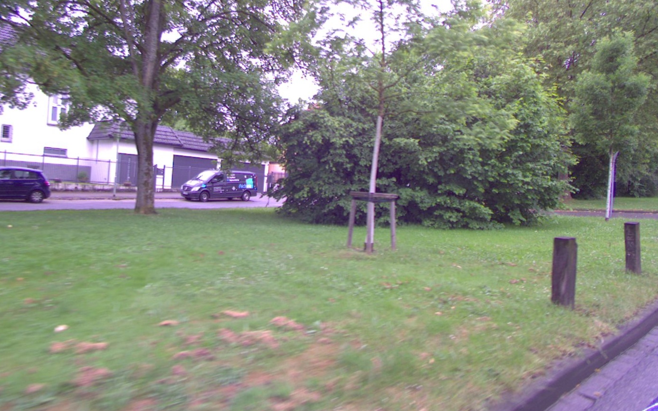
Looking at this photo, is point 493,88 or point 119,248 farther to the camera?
point 493,88

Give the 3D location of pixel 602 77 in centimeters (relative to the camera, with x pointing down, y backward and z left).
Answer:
(-454, -1824, -993)

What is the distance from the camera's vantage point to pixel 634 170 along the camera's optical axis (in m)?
39.8

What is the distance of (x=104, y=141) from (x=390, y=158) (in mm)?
23198

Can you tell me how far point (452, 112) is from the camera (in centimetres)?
752

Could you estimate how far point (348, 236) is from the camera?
10417mm

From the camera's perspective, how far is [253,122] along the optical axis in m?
18.6

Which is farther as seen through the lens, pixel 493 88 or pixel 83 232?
pixel 493 88

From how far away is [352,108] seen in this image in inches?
666

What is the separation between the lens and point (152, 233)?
937 cm

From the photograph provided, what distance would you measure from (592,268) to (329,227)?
6.81m

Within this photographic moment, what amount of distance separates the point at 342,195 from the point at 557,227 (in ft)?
22.1

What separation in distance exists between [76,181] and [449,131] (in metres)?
21.9

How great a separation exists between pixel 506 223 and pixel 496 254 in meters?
7.24

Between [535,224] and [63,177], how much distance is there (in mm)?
29119

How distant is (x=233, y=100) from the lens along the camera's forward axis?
17.7 metres

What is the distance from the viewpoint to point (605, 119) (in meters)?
18.6

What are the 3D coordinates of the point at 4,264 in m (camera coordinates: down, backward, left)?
(0.74, -5.69, 4.15)

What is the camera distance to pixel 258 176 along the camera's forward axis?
37.3 metres

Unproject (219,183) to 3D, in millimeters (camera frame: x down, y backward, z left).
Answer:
(-1310, -28118, 6665)

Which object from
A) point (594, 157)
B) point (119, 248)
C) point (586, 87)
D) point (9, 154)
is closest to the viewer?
point (119, 248)

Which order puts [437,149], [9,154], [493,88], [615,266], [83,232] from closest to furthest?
[615,266] → [83,232] → [437,149] → [493,88] → [9,154]

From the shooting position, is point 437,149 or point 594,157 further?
point 594,157
